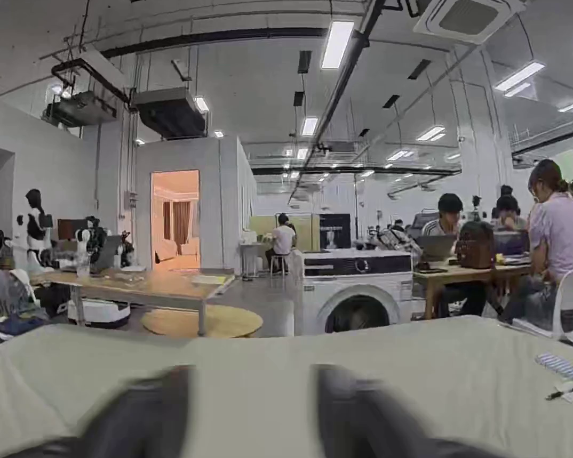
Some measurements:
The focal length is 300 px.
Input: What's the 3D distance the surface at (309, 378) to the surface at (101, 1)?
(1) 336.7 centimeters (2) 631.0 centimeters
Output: 2
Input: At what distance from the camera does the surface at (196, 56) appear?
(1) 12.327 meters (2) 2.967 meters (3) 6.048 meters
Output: 3
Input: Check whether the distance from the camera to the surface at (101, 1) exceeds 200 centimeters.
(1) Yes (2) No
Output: 1
